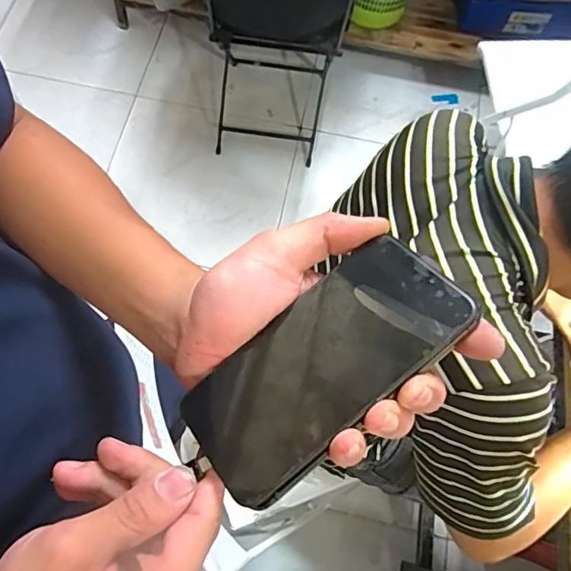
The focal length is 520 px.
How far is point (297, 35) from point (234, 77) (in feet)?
1.659

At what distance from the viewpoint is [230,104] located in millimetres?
1755

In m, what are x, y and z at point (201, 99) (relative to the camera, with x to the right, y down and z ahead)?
(-0.287, -0.628, 1.740)

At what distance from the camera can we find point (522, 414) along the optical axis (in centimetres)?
50.3

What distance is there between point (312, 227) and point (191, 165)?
147.0 centimetres

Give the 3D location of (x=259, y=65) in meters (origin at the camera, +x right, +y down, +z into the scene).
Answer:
(-0.095, -0.750, 1.787)

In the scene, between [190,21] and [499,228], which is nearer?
[499,228]

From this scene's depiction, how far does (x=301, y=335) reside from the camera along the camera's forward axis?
0.262 m

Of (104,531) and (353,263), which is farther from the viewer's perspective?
(353,263)

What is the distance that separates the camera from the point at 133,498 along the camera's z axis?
23.3cm

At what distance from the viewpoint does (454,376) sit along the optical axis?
0.511 m

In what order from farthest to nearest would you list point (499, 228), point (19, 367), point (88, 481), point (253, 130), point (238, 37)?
point (253, 130) → point (238, 37) → point (499, 228) → point (19, 367) → point (88, 481)

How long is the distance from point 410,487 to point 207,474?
74.3cm

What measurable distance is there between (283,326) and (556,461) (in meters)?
0.544

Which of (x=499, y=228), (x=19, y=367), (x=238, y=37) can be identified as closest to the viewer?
(x=19, y=367)

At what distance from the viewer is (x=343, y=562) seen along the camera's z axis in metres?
1.339

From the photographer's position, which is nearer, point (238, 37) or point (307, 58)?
point (238, 37)

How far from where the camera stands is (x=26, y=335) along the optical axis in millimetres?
311

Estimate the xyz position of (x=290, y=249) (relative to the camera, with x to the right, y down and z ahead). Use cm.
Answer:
(0.2, -1.9, 27.2)

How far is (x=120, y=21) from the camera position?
175.8 centimetres

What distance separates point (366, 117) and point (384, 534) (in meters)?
1.291

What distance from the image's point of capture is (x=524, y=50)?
1.469 metres

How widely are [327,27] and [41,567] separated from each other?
4.341 feet
